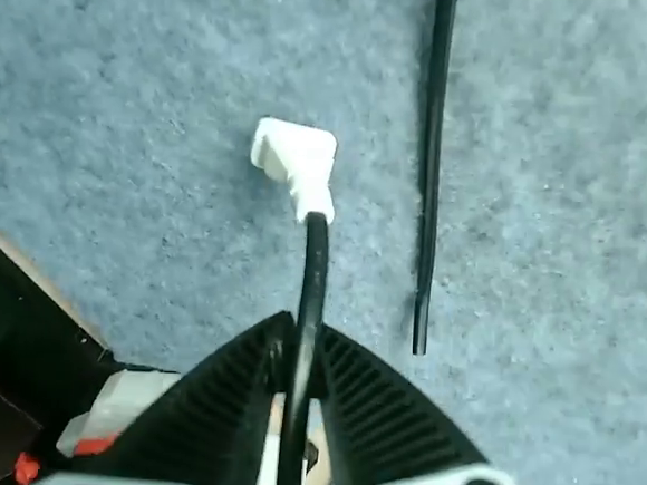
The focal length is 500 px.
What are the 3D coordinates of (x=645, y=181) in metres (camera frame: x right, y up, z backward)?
(0.100, 0.019, -0.155)

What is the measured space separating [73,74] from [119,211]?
0.05 meters

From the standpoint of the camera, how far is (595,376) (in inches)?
7.81

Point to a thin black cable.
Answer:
[314, 264]

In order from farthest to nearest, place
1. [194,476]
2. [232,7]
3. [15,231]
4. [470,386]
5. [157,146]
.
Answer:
[470,386] > [15,231] > [157,146] > [232,7] > [194,476]

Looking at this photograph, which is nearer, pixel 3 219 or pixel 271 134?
pixel 271 134

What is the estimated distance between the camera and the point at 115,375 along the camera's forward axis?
0.21 meters

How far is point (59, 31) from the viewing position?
147 mm

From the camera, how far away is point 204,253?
0.601 ft

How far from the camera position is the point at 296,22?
0.467 feet

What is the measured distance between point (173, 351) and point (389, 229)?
10.3cm

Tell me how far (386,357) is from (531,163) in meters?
0.09

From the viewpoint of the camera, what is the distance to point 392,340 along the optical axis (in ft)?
0.64

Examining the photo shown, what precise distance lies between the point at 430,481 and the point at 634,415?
179mm

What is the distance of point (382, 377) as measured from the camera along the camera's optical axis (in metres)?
0.10

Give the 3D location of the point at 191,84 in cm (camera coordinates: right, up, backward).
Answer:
(-4.0, 4.8, -15.3)

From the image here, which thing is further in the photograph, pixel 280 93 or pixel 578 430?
pixel 578 430

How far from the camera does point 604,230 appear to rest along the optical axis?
6.51 inches
